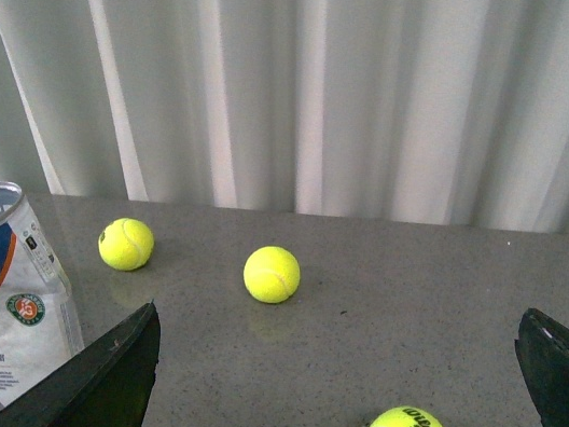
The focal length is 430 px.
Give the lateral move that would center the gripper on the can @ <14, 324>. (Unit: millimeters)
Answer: 198 mm to the left
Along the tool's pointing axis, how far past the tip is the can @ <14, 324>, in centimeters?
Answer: 13.6 cm
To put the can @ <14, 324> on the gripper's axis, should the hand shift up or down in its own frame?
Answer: down
